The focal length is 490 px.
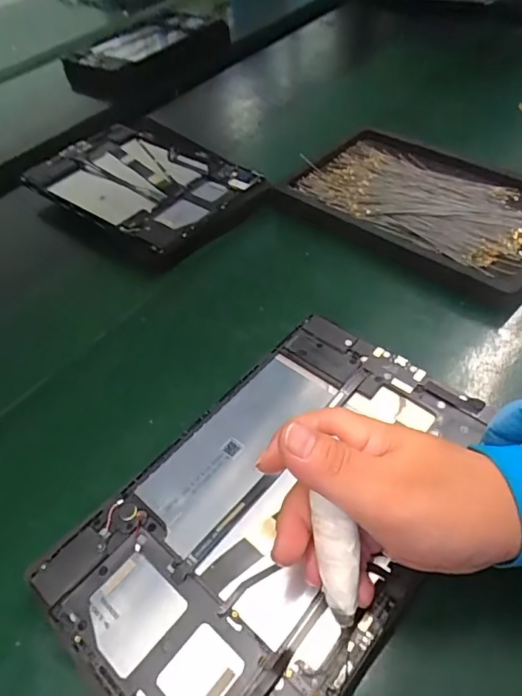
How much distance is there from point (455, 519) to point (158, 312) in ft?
0.97

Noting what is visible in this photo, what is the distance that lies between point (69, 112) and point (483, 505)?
0.88 metres

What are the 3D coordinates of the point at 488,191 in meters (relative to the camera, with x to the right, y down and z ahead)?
(0.212, -0.146, 0.459)

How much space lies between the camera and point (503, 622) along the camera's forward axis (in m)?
0.25

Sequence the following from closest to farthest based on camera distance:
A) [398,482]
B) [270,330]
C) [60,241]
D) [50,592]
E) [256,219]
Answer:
[398,482] → [50,592] → [270,330] → [256,219] → [60,241]

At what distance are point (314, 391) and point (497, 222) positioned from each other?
0.774ft

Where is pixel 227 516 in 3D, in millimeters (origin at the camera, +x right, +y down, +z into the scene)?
(-18, 92, 268)

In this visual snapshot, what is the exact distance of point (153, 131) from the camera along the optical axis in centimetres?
59.2

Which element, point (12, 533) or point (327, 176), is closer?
point (12, 533)

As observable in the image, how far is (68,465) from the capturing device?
33.6 centimetres

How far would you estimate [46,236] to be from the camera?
56.8 centimetres

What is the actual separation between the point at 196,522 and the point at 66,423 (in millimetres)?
147

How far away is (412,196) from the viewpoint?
17.84 inches

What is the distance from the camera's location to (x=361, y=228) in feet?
1.44

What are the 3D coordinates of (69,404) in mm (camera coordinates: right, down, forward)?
(-144, 43, 372)

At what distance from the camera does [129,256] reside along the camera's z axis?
18.69 inches

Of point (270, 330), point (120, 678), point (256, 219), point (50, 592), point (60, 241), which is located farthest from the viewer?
point (60, 241)

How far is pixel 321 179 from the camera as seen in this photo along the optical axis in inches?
19.54

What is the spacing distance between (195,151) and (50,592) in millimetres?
460

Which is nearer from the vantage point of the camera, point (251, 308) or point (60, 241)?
point (251, 308)

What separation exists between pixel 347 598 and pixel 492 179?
42.0 cm

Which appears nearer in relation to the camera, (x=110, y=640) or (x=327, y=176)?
(x=110, y=640)

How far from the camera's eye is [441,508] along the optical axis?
19.1 cm
